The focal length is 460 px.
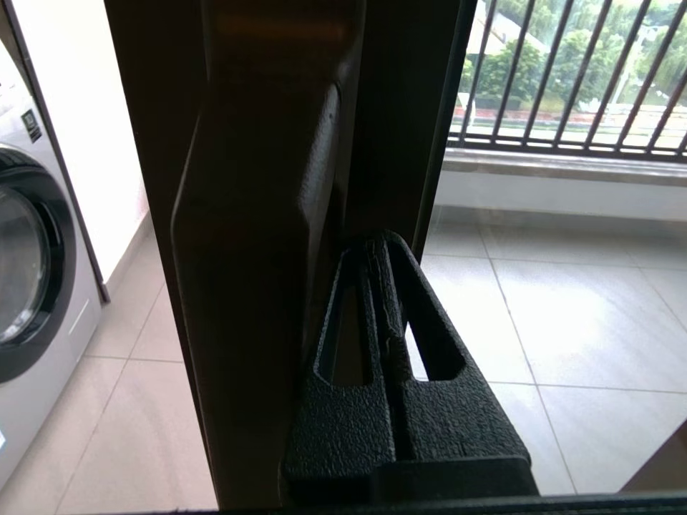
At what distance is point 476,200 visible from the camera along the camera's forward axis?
1.950 m

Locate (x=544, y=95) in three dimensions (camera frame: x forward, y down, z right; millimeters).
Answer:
(1887, -659, 817)

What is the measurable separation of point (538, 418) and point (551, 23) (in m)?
1.390

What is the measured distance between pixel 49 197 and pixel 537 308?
1523 mm

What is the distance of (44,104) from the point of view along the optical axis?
108.4 centimetres

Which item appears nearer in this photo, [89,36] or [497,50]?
[89,36]

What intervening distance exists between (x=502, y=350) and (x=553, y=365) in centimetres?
16.0

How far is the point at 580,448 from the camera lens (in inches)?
49.27

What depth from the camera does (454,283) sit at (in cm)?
169.2

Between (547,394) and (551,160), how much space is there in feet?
3.334

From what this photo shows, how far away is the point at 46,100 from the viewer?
108.7 cm

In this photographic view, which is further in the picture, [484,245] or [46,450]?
[484,245]

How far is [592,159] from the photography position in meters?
1.983

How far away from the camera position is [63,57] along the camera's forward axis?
1.128 meters

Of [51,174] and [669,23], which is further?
[669,23]

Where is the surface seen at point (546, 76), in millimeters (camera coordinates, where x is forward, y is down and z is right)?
(1833, -714, 799)

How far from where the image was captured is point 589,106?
1.905 metres

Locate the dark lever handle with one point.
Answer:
(257, 251)
